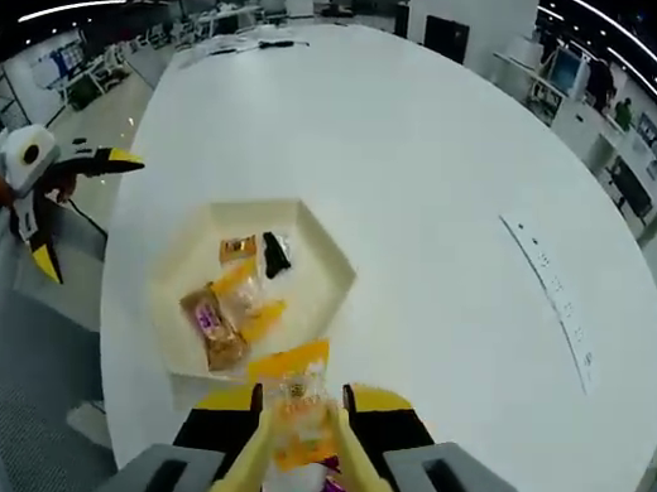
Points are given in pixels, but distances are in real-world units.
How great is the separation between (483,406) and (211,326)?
0.925ft

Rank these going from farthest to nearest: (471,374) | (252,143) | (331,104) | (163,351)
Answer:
(331,104), (252,143), (471,374), (163,351)

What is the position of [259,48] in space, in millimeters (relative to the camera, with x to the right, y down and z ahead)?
(-253, -815, 842)

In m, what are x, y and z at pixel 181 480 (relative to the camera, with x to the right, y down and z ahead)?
(-0.033, 0.054, 0.036)

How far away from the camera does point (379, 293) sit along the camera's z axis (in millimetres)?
271

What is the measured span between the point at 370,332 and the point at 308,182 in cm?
21.7

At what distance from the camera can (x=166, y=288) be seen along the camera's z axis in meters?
0.252

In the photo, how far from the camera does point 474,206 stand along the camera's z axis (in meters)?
0.350

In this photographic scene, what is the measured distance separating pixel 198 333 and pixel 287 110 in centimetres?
44.6

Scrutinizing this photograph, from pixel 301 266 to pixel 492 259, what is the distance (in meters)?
0.243

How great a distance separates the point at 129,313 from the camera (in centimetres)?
24.4

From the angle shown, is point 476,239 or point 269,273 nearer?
point 269,273

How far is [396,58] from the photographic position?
764mm

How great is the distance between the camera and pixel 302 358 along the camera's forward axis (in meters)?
0.139

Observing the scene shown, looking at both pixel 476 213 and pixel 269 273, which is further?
pixel 476 213

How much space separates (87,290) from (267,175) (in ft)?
1.093

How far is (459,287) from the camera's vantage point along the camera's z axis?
0.908 feet

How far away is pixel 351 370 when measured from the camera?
0.740ft

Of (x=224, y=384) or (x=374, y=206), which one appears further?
(x=374, y=206)

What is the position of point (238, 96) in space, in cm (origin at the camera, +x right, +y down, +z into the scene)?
(-20.5, -36.4, 54.2)

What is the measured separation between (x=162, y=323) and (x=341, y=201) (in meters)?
0.256

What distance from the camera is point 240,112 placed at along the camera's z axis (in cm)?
48.6

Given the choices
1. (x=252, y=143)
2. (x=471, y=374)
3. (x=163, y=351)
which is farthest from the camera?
(x=252, y=143)
